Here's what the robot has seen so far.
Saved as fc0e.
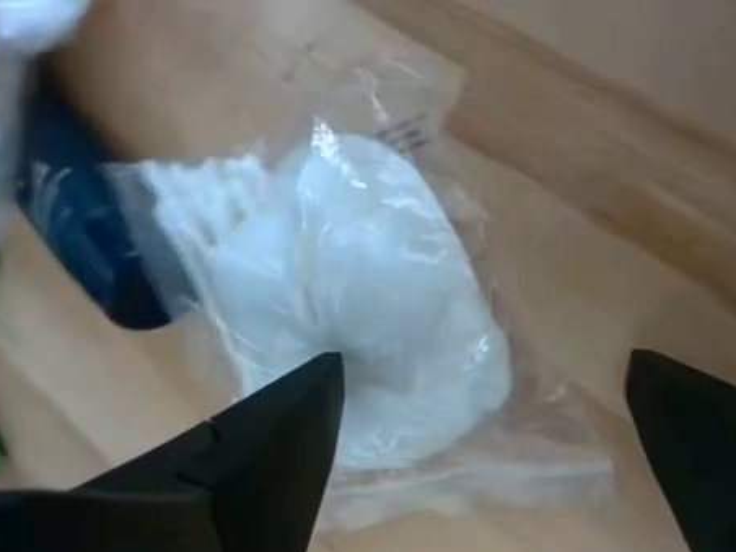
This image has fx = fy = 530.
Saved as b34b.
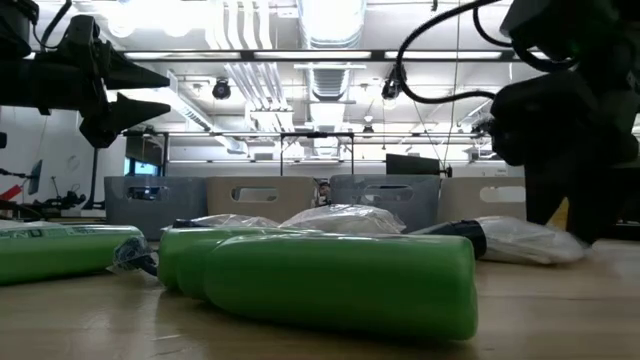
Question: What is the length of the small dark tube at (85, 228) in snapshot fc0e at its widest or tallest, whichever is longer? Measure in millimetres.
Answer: 68 millimeters end to end.

